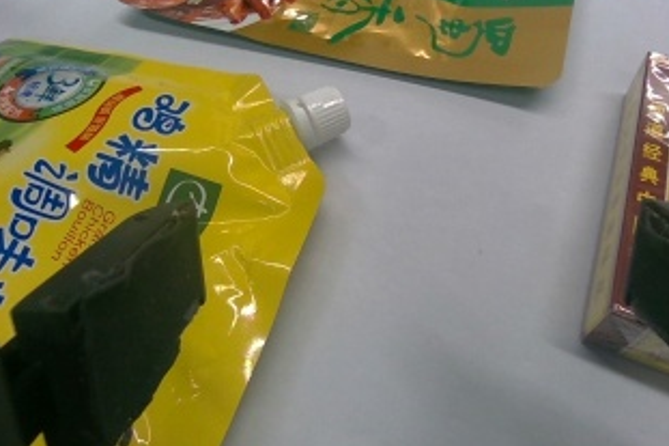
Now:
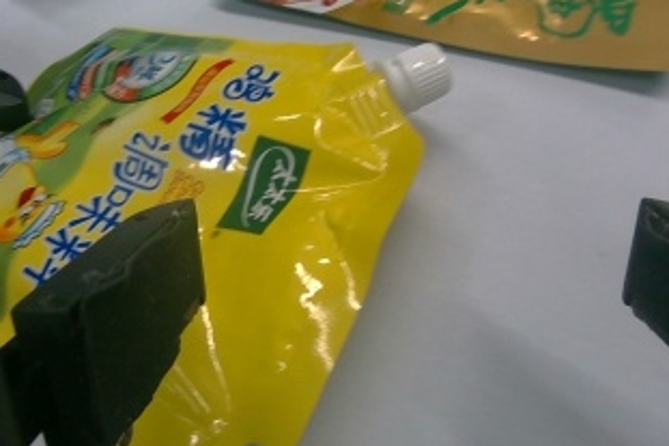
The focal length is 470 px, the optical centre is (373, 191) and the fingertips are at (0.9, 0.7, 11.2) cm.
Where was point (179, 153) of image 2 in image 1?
[88, 183]
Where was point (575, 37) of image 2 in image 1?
[463, 56]
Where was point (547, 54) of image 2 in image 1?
[438, 72]
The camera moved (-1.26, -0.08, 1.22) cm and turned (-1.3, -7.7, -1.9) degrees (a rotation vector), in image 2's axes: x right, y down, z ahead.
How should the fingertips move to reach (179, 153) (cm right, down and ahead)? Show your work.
Match in image 1: (88, 183)
Lens distortion: too large to triangulate
Depth by eye ≈ 15.7 cm
Right of the camera = (x − centre x) × depth ÷ focal length = (179 − 373) × 15.7 ÷ 470 = -6.5 cm
Down from the camera = (y − centre y) × depth ÷ focal length = (153 − 191) × 15.7 ÷ 470 = -1.3 cm
Offset = (right, down, depth) − fingertips = (-6.5, -1.3, 15.7) − (0.9, 0.7, 11.2) = (-7.4, -2.0, 4.5) cm
Between the fingers? no
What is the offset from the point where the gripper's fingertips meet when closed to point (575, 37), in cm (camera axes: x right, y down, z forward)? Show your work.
Match in image 1: (463, 56)
Lens distortion: small
Corrected for the turn = (463, 56) rotated by (1.3, 7.7, 1.9) degrees = (536, 43)
Parallax in x = 536 − 575 = -39 px
Pixels from centre = 536 − 373 = 163 px
Depth = (focal length × move right − pixels from centre × move ahead) ÷ parallax = (470 × (-1.26) − 163 × 1.22) ÷ (-39) = (-592.2 − 198.86) ÷ (-39) = -791.06 ÷ (-39) = 20.3 cm
Right of the camera = (x − centre x) × depth ÷ focal length = (575 − 373) × 20.3 ÷ 470 = 8.7 cm
Down from the camera = (y − centre y) × depth ÷ focal length = (37 − 191) × 20.3 ÷ 470 = -6.7 cm
Offset = (right, down, depth) − fingertips = (8.7, -6.7, 20.3) − (0.9, 0.7, 11.2) = (7.8, -7.4, 9.1) cm
Between the fingers? no
